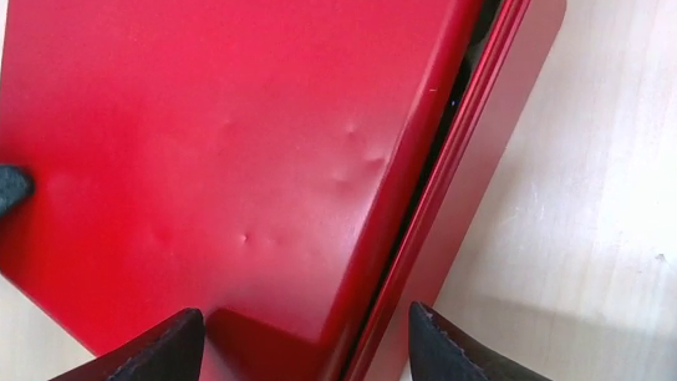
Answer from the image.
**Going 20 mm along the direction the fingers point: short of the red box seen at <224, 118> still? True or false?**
true

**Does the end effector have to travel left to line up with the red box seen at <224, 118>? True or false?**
true

